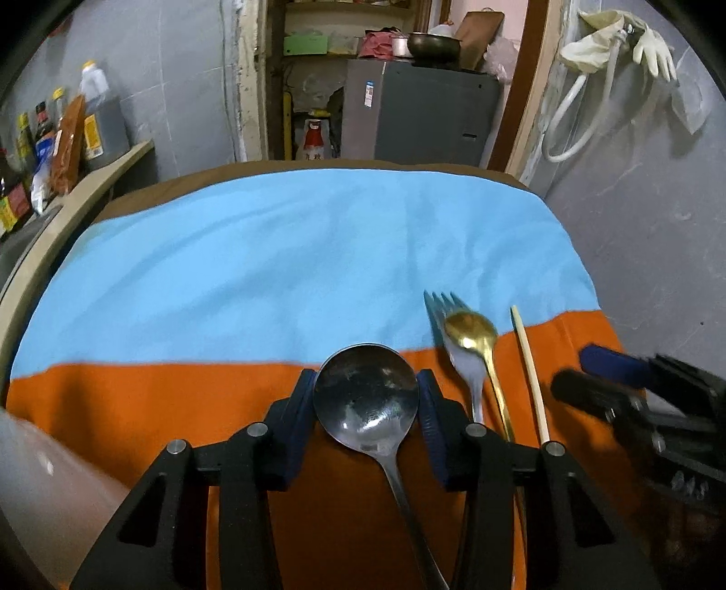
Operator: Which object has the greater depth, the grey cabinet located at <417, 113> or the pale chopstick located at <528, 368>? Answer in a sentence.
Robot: Seen from the camera, of the grey cabinet located at <417, 113> and the pale chopstick located at <528, 368> the further one is the grey cabinet.
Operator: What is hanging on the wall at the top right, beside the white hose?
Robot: A pale glove
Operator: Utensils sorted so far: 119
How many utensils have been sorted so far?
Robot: 119 utensils
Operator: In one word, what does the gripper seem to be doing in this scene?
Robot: Grasping
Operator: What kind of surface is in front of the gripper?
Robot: It is a table covered with blue and orange cloth.
